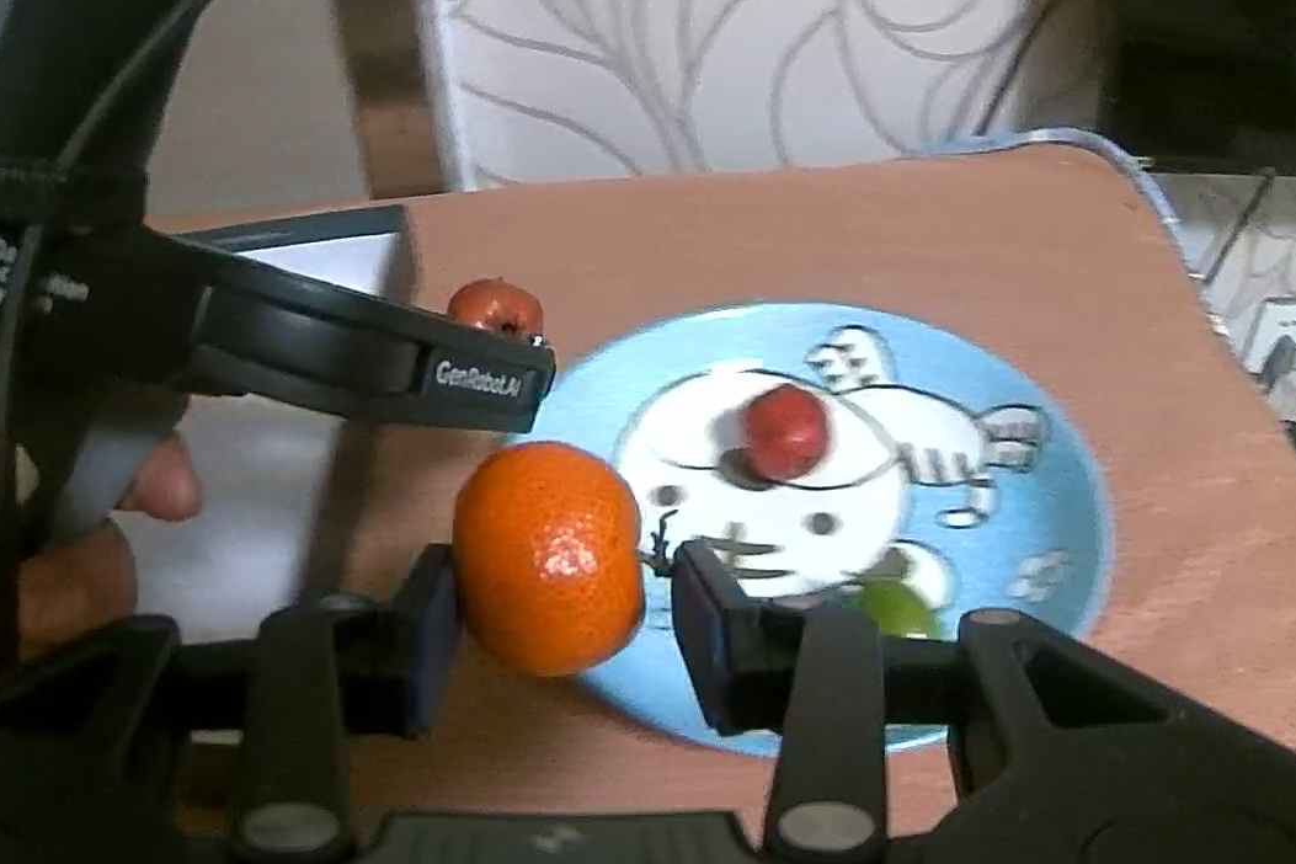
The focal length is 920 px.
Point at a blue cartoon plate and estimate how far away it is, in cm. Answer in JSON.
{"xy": [960, 486], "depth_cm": 30.8}
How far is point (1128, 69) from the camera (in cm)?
50.5
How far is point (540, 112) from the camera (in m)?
0.641
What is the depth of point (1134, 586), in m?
0.263
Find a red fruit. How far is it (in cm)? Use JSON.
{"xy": [782, 420], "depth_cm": 31.2}
